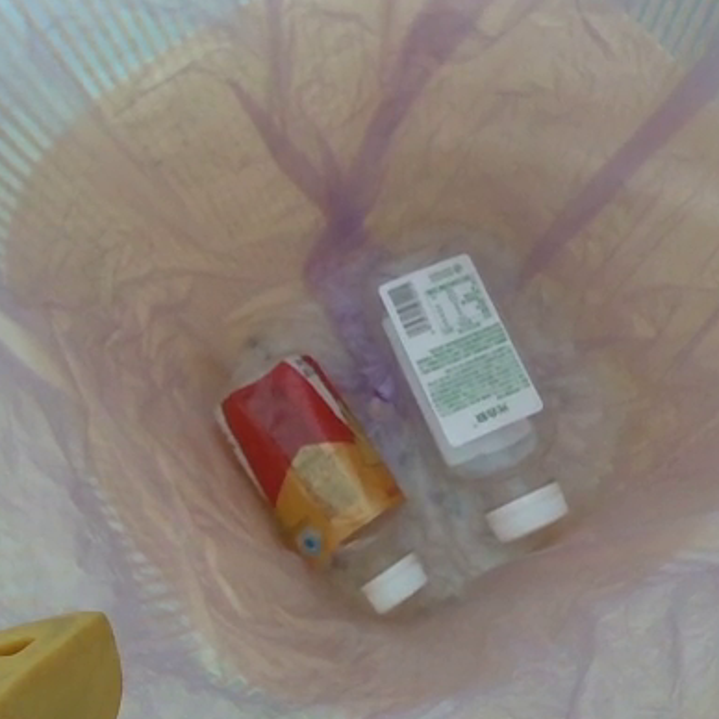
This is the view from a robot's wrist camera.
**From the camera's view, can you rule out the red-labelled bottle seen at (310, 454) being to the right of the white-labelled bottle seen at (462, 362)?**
yes

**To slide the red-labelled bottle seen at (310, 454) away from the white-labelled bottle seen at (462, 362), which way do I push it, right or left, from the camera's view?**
left

